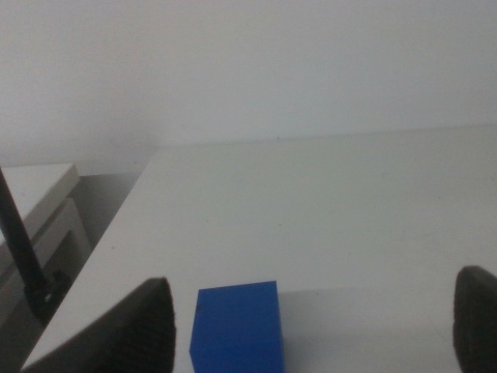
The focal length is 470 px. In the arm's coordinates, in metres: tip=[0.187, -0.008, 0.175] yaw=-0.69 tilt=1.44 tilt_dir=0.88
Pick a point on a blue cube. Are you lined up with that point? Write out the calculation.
Blue cube: at (238, 326)
Where the gripper would land if lowered straight down: below the image
Offset right in the image ≈ -0.046 m
Offset up in the image ≈ 0.116 m
Image right, in the arm's axes = (cos(yaw), sin(yaw)) = (cos(-0.69), sin(-0.69)) = (0.771, -0.637)
Image up, in the arm's axes = (-sin(yaw), cos(yaw)) = (0.637, 0.771)
Move = offset right · image right + offset up · image up = -0.046 · (0.771, -0.637) + 0.116 · (0.637, 0.771) = (0.038, 0.119) m
Target = tip + move = (0.187, -0.008) + (0.038, 0.119) = (0.225, 0.111) m
Length of the move = √(0.038² + 0.119²) = 0.125 m
Lined up (within 0.02 m)? 0.125 ≥ 0.02, so no
